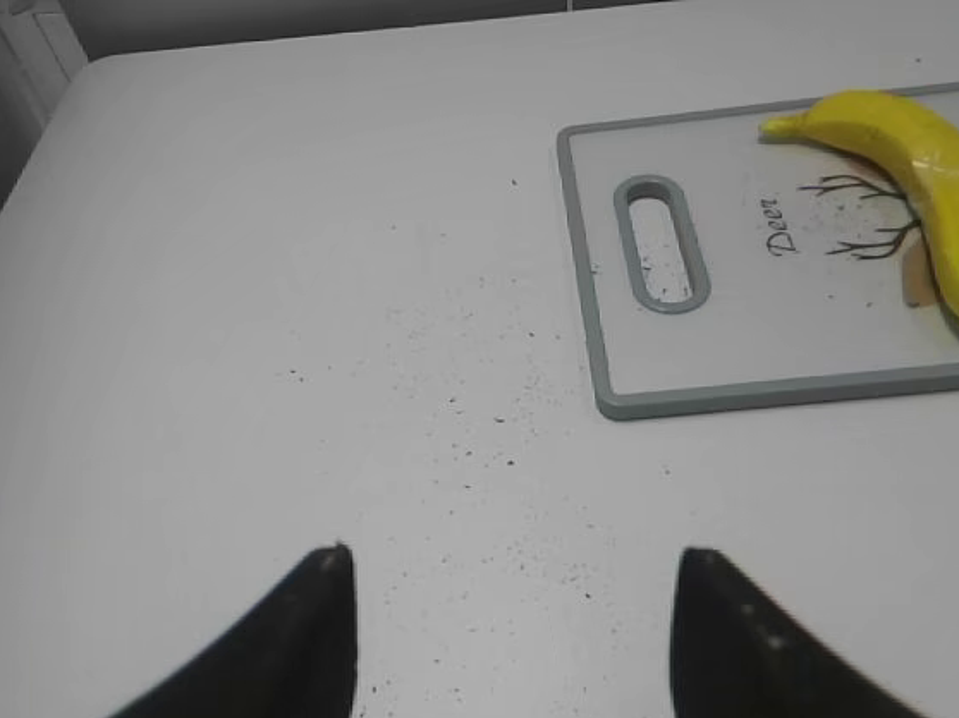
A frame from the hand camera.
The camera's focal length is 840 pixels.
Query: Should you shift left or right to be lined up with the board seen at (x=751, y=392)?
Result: right
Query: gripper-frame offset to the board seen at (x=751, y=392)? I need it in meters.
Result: right by 0.115 meters, down by 0.068 meters and forward by 0.268 meters
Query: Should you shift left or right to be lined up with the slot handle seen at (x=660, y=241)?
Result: right
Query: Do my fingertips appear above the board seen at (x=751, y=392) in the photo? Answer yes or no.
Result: no
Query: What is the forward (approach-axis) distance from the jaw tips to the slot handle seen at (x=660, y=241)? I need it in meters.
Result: 0.367 meters
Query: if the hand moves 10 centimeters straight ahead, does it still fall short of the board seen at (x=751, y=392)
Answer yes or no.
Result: yes
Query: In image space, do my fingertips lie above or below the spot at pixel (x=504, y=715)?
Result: above
